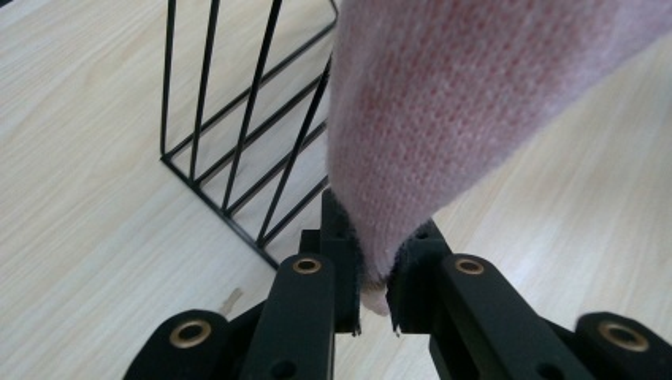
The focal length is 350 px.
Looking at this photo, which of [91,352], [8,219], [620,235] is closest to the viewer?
[91,352]

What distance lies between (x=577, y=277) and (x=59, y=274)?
0.34 m

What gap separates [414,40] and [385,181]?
2.7 centimetres

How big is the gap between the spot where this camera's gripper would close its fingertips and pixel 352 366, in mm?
135

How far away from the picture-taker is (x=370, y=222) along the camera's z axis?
0.08 meters

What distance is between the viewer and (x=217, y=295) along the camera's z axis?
215 mm

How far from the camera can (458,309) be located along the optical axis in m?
0.06

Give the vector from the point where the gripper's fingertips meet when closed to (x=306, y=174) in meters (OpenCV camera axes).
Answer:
(-0.031, -0.019, 0.137)

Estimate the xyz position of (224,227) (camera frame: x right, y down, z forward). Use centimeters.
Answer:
(-7.5, 2.5, 23.2)

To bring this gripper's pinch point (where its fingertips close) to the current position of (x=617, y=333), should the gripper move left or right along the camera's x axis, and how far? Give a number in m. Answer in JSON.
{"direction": "right", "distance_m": 0.037}

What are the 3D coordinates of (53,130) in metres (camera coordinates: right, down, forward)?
(-0.208, -0.044, 0.251)

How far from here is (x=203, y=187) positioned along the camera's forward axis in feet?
0.79

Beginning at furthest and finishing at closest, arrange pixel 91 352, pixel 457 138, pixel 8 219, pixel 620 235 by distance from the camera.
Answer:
pixel 620 235
pixel 8 219
pixel 91 352
pixel 457 138

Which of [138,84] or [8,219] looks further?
[138,84]

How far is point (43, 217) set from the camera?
22.7 centimetres

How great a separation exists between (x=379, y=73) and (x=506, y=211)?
225 mm

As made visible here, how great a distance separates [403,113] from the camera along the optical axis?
0.202 feet

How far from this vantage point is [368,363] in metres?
0.21

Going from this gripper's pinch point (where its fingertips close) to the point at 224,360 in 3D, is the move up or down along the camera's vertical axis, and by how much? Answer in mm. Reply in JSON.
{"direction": "down", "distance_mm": 20}

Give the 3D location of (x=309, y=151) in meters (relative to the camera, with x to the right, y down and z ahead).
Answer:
(-0.020, -0.029, 0.258)

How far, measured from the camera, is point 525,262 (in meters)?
0.24

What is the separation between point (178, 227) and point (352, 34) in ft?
0.67

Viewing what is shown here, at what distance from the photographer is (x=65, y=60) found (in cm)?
27.4

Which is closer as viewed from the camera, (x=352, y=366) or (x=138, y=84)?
(x=352, y=366)

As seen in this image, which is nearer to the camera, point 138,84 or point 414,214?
point 414,214

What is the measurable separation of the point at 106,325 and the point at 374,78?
8.94 inches

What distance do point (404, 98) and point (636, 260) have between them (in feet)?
0.92
